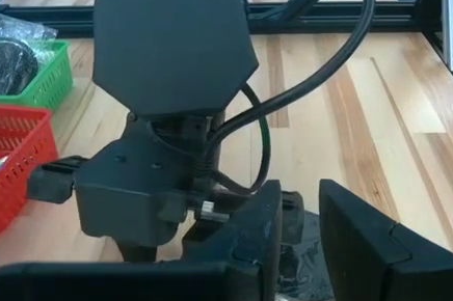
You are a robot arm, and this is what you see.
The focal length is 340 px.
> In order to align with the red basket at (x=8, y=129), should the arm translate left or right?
left
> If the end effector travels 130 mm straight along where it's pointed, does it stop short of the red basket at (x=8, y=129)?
yes
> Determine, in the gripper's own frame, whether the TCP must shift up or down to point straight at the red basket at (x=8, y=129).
down
